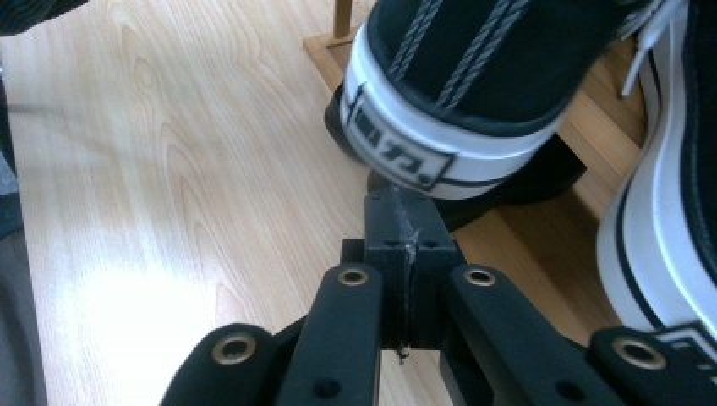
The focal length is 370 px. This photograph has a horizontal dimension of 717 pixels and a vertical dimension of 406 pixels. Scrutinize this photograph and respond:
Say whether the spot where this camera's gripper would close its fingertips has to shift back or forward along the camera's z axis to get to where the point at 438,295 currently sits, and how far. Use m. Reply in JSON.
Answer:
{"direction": "back", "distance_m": 0.030}

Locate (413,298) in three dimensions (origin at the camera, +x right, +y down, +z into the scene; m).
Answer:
(0.013, 0.022, 0.083)

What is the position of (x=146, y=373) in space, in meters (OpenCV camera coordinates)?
(-0.152, 0.122, 0.261)

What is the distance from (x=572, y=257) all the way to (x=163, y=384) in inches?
14.10

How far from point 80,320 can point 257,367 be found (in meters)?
0.297

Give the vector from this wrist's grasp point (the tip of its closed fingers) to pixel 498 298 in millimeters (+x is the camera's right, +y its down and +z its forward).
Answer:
(17, 11, -44)

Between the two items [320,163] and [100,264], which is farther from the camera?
[320,163]

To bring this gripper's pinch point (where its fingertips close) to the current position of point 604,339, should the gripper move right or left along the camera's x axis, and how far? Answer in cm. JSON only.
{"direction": "right", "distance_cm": 3.1}

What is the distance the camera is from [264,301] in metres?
0.294

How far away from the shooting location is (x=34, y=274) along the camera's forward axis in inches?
11.16

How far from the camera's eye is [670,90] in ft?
0.466

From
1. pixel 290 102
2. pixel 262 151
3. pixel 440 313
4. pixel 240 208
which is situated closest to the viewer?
pixel 440 313

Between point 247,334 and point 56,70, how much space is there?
1.500 feet

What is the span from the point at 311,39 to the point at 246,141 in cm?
15.5

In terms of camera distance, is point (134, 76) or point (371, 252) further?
point (134, 76)

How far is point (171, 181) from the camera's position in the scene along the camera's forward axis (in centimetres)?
33.3

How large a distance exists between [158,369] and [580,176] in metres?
0.415

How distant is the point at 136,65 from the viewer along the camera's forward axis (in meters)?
0.391

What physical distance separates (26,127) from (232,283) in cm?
25.3

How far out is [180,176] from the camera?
1.104ft

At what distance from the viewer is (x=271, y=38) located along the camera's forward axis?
43.3cm

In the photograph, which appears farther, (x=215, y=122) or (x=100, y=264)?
(x=215, y=122)

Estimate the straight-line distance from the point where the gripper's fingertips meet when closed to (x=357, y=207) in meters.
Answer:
0.231

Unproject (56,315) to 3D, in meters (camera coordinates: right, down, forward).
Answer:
(-0.225, 0.084, 0.272)

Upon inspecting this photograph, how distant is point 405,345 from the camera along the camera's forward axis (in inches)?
3.36

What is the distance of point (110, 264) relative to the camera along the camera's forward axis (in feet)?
0.962

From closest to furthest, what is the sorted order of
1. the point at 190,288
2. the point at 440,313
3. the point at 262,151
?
the point at 440,313 < the point at 190,288 < the point at 262,151
